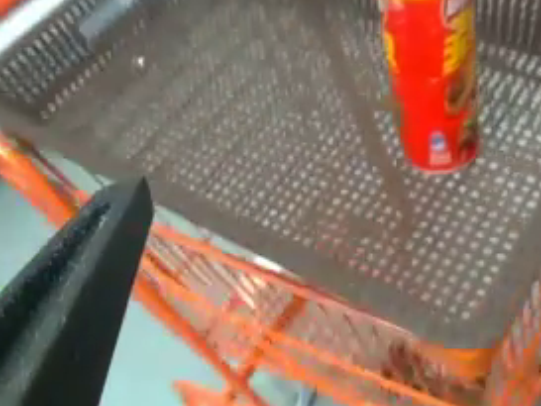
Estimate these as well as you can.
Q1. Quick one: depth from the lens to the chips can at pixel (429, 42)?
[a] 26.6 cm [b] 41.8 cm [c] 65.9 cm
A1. b

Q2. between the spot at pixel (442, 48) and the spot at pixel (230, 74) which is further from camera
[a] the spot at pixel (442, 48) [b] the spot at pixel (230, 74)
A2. b

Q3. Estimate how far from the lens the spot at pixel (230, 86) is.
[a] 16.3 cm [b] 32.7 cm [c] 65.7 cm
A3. c

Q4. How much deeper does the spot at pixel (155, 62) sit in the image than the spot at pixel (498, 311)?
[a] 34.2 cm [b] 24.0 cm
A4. a

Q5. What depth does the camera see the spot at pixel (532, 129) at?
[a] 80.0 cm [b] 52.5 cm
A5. b

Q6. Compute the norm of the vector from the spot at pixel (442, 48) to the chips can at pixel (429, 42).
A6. 1.2 cm.

